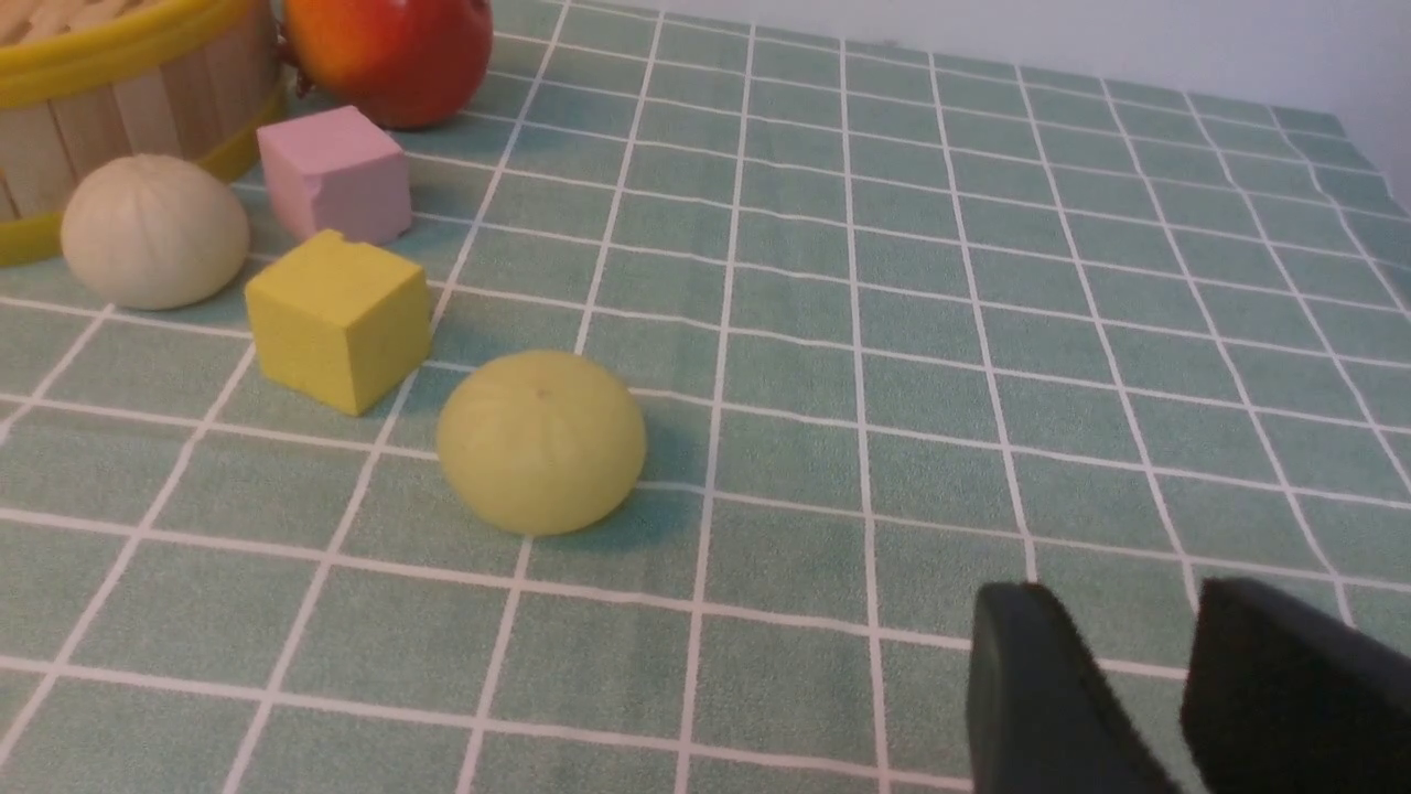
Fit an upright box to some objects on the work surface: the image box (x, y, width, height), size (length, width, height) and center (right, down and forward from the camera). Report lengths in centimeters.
pale yellow round object: [437, 351, 210, 185]; [4.8, 4.5, 3.7]; [-4.4, 1.7, 27.2] cm

